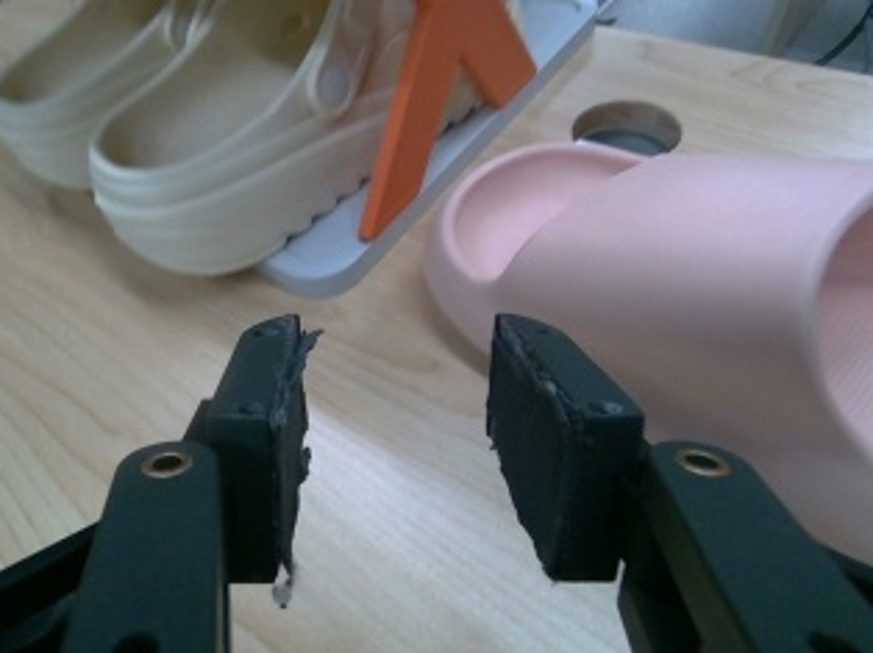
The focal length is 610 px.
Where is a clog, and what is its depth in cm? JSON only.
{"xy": [234, 151], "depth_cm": 23.0}
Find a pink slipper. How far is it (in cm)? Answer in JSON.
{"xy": [732, 273], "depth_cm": 14.7}
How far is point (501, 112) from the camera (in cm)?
30.1
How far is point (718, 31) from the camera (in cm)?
134.9
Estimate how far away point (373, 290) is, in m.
0.260
